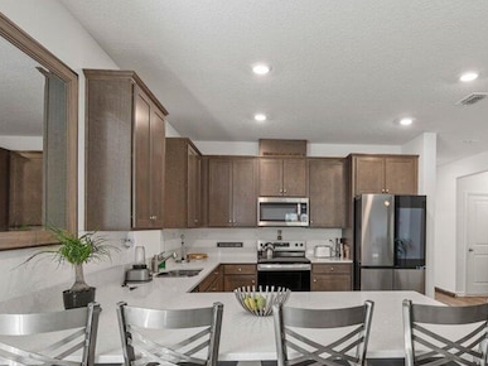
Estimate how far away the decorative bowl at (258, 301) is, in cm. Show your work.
Edge pixels: (233, 292), (291, 292)
Real size: about 30.6 cm
Size in pixels = 291 - 233 = 58 px
Focal length: about 360 px
Distance = focal length * real size / size in pixels = 360 * 30.6 / 58 = 189.9 cm
